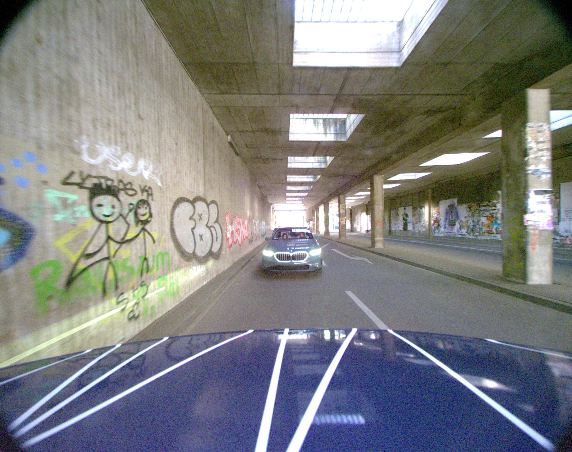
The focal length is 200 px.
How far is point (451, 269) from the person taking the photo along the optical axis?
6.46 meters

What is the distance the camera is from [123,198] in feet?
8.67

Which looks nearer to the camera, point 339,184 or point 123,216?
point 123,216

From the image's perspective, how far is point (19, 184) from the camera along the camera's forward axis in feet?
5.32

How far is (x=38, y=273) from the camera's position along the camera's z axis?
5.65 ft

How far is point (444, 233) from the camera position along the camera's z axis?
16.8 m

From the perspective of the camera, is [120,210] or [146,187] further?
[146,187]

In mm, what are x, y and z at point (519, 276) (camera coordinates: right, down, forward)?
(4941, 1017, 4266)

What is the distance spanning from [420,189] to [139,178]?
2256cm

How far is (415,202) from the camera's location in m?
20.6

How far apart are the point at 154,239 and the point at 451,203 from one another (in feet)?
65.9

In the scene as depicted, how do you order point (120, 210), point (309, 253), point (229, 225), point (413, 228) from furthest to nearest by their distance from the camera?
point (413, 228) > point (229, 225) > point (309, 253) > point (120, 210)

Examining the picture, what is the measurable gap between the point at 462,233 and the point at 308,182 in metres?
12.3

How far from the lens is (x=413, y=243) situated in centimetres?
1589

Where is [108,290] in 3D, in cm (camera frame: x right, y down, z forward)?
(-213, 74, 240)

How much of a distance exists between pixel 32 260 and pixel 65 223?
403mm

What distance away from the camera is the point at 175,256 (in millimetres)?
3842

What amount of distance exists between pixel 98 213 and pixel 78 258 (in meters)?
0.55

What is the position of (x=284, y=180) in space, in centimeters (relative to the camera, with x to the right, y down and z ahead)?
(-17, -345, 1459)

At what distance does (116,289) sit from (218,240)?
3856 millimetres

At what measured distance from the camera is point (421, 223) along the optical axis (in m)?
19.8

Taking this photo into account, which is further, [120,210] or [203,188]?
[203,188]

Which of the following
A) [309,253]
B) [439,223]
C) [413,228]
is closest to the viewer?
[309,253]
